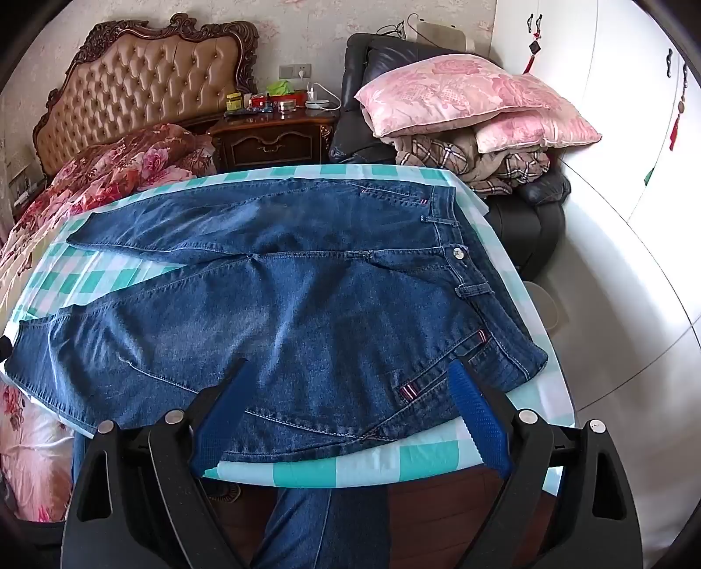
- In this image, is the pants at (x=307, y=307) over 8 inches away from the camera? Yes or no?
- Yes
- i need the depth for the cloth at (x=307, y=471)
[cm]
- Roughly 19.7 centimeters
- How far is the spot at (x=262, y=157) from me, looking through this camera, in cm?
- Roughly 105.2 centimeters
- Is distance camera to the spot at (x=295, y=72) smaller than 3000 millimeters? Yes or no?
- Yes
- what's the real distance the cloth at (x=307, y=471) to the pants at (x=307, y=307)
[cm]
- Roughly 17.2 centimeters
